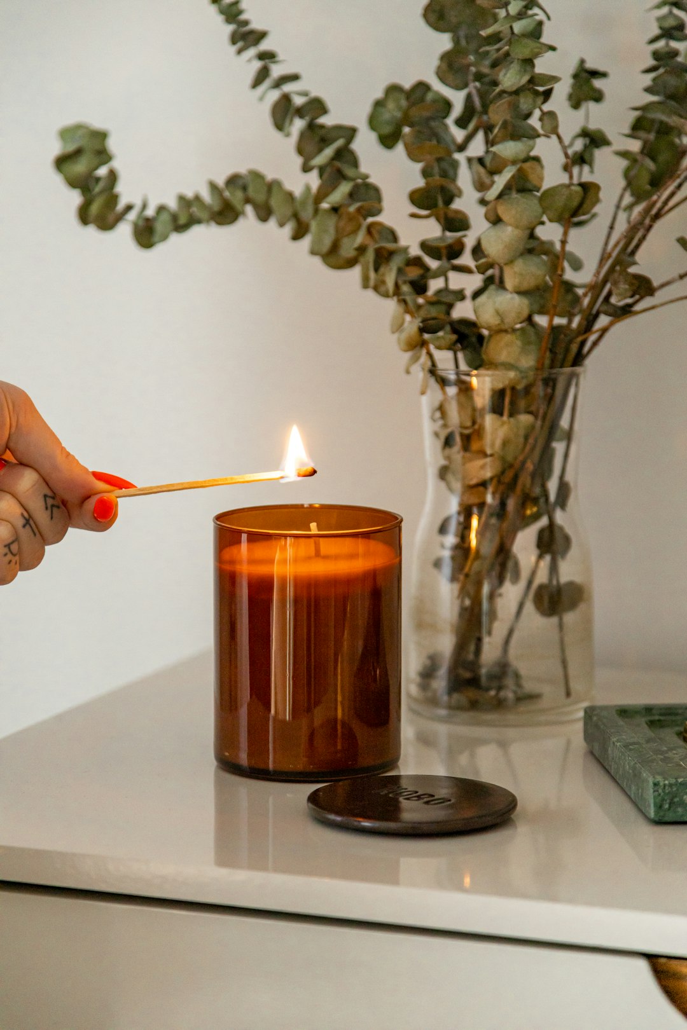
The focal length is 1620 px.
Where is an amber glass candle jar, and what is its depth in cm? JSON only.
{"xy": [307, 641], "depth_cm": 72.4}
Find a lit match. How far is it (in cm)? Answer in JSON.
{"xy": [285, 474], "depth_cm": 70.6}
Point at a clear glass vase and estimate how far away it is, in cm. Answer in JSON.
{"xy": [502, 551], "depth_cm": 83.5}
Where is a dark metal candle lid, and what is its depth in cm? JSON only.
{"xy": [411, 805], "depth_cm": 68.3}
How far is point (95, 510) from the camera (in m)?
0.733
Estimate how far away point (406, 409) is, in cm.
103.3
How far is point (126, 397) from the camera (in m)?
1.107
